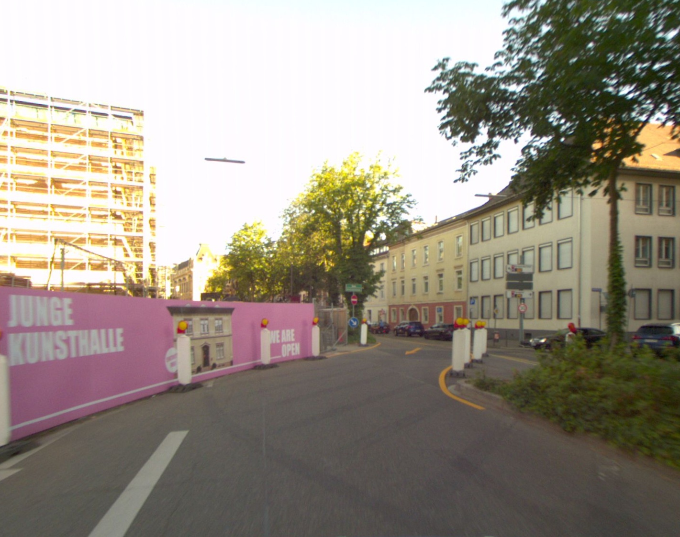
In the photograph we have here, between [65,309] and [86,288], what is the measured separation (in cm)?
3281

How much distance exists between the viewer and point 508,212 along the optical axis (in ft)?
119

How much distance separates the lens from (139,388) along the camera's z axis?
819cm

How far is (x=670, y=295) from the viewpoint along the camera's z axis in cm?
2888

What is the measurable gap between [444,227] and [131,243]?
2991cm

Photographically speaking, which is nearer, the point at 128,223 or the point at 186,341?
the point at 186,341

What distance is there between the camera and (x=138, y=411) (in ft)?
25.7

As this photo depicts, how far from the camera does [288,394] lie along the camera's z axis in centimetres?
903

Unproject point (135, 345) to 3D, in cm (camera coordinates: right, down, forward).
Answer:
(-387, 147, 817)

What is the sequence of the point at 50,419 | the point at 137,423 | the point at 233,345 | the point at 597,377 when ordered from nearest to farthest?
the point at 50,419
the point at 597,377
the point at 137,423
the point at 233,345

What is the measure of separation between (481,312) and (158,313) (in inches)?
1352

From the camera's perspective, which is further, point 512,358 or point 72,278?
point 72,278

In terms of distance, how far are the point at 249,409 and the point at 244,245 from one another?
1537 inches

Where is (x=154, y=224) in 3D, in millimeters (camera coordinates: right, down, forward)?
(-16831, -3835, 40585)

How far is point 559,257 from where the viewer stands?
3063 centimetres

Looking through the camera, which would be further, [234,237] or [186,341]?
[234,237]

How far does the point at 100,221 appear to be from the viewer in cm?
3591

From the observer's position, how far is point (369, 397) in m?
8.61

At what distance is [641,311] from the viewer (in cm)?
2836

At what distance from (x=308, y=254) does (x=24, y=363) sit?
1350 inches

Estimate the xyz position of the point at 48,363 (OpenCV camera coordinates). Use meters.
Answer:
(-4.13, 1.37, 6.08)

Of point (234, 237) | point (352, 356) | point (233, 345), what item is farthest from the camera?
point (234, 237)

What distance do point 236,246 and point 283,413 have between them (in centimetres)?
3975
